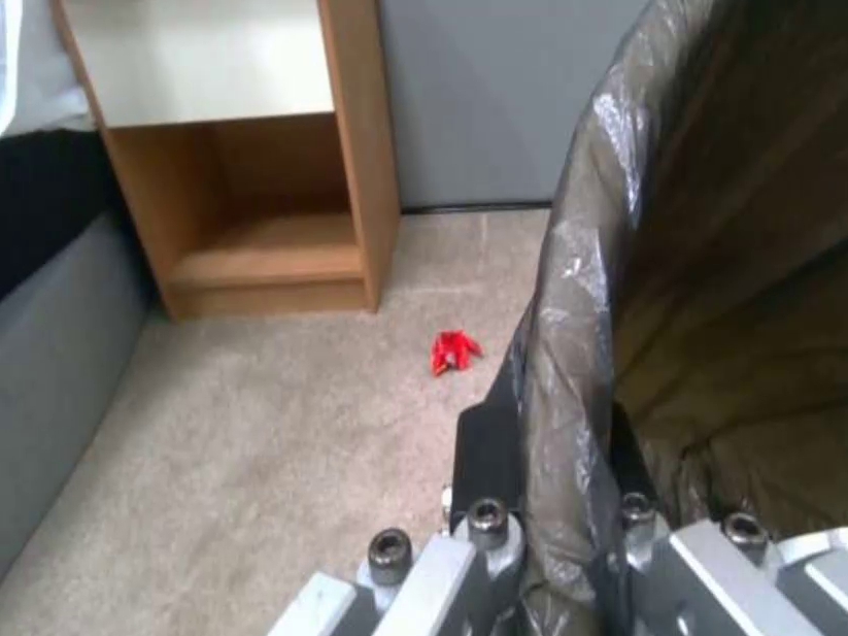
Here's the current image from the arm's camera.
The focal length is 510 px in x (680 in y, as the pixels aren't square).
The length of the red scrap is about 8.5 cm.
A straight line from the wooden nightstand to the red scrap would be 68.5 cm long.
